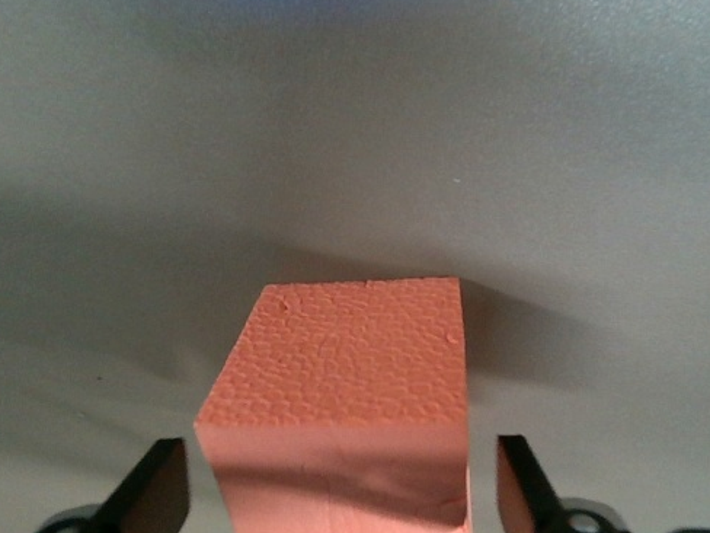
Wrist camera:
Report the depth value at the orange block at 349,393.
13.0 cm

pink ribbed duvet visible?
no

